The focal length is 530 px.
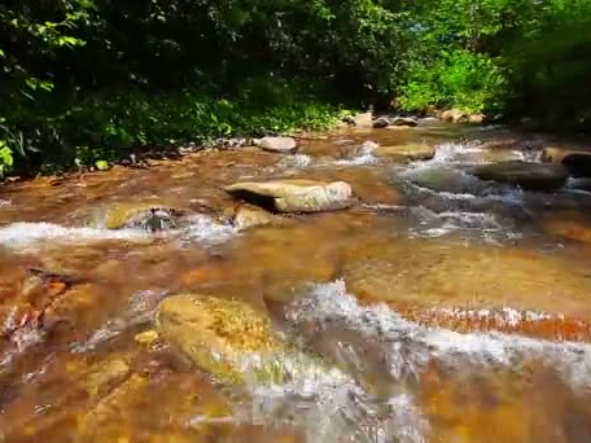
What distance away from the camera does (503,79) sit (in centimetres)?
1178

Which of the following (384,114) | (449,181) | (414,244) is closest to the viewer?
(414,244)

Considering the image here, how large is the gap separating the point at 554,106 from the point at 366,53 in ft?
22.1

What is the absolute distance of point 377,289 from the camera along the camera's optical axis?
3.32 meters

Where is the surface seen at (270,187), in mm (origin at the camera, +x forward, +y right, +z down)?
(5363, -258, -349)

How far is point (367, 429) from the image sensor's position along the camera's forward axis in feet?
7.47

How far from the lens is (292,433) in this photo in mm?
2230

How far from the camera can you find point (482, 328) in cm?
294

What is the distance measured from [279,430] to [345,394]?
40 cm

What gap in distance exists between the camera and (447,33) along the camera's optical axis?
757 inches

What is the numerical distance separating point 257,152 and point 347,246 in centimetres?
482

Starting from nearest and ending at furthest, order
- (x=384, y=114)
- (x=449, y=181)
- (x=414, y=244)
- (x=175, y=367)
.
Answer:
1. (x=175, y=367)
2. (x=414, y=244)
3. (x=449, y=181)
4. (x=384, y=114)

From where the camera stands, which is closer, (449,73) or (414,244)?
(414,244)

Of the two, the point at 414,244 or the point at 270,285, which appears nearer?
the point at 270,285

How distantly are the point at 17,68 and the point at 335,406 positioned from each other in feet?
20.1

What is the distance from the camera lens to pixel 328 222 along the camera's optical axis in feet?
15.9

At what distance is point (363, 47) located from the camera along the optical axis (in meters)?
15.5

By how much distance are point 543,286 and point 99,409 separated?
2598 mm

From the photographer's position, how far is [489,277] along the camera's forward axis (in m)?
3.39

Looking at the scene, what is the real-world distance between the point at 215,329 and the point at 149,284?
91 cm

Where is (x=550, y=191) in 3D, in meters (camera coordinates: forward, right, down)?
(6.00, 2.90, -0.35)

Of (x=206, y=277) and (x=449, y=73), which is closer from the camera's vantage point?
(x=206, y=277)

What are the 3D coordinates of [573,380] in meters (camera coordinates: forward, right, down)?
(2.53, 1.33, 0.76)
